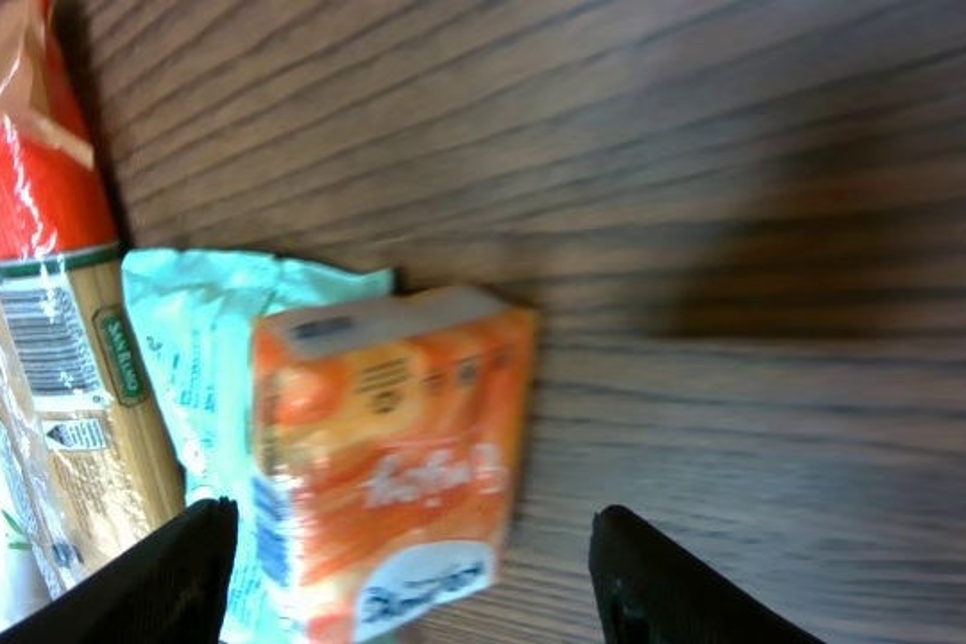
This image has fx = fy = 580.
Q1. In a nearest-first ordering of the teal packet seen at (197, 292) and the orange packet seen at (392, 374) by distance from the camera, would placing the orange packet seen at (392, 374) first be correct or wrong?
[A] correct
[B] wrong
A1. A

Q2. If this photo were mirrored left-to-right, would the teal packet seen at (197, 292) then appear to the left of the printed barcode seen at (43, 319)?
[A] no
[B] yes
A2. B

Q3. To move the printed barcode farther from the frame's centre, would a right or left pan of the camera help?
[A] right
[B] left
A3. A

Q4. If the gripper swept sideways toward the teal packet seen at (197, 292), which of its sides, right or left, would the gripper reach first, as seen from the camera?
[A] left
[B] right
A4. B

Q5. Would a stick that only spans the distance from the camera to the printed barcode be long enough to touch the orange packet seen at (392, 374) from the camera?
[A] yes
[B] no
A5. A

